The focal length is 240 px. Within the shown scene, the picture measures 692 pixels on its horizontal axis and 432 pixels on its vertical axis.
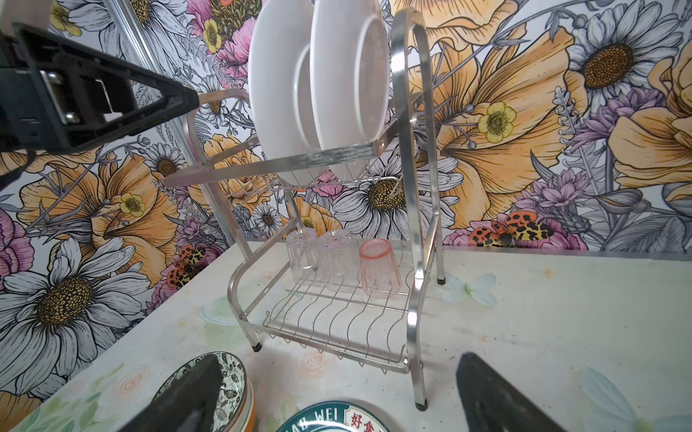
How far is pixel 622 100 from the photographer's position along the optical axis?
37.0 centimetres

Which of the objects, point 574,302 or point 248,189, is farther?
point 248,189

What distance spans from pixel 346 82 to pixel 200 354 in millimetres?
548

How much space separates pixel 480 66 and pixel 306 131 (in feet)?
1.161

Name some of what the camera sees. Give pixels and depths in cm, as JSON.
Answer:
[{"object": "pink cup", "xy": [380, 269], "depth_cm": 40.7}]

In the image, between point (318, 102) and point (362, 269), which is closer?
point (318, 102)

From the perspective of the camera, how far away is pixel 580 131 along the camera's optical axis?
1.341ft

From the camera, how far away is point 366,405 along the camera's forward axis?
1.132ft

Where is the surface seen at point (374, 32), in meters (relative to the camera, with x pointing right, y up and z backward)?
(0.035, 0.182, -0.240)

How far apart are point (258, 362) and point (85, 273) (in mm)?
521

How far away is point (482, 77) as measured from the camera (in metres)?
0.426

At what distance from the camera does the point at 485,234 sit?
563 millimetres

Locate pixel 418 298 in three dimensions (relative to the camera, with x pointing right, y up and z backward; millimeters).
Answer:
(92, -76, -283)

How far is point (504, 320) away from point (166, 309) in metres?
0.796

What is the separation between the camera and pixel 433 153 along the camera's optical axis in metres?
0.379

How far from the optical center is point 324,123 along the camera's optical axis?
21.6 cm

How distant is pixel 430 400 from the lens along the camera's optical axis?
0.329 metres
